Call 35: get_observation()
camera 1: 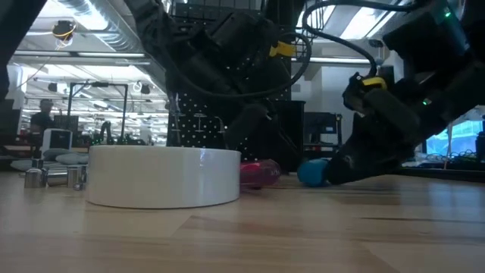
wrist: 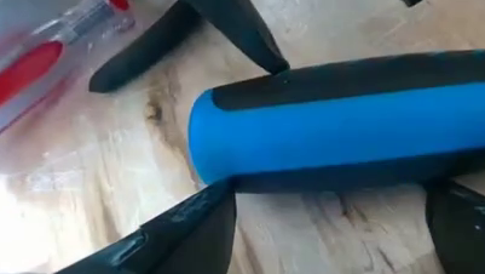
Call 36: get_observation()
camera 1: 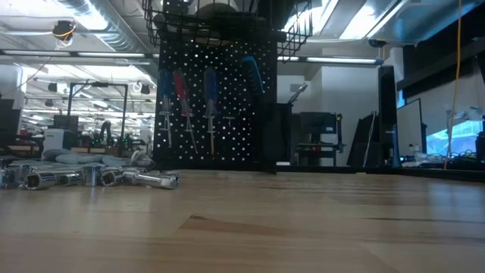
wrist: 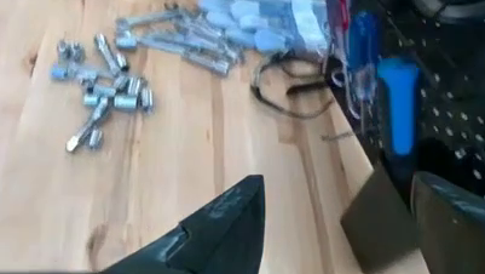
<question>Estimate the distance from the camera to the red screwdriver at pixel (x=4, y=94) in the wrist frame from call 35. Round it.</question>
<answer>The red screwdriver at pixel (x=4, y=94) in the wrist frame from call 35 sits about 16 cm away.</answer>
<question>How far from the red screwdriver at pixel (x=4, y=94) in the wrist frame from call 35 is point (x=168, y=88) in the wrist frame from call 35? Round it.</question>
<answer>Roughly 6 cm.</answer>
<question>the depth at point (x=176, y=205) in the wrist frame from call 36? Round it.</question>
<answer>I'd say 46 cm.</answer>
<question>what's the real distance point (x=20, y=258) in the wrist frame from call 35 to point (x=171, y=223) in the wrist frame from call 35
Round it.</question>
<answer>Around 9 cm, point to point.</answer>
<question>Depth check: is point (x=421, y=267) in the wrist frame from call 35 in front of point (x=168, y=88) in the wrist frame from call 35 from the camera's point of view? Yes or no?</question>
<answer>Yes.</answer>
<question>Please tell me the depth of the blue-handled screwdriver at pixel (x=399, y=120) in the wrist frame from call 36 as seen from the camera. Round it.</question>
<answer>Looks like 30 cm.</answer>
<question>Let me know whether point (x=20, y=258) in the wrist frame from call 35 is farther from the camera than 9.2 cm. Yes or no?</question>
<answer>Yes.</answer>
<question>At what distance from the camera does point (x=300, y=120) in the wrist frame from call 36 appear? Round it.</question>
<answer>Depth: 56 cm.</answer>
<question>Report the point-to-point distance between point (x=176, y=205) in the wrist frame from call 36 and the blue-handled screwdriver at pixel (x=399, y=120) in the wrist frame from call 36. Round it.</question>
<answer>It's about 27 cm.</answer>
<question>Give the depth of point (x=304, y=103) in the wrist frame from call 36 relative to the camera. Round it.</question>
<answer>I'd estimate 58 cm.</answer>
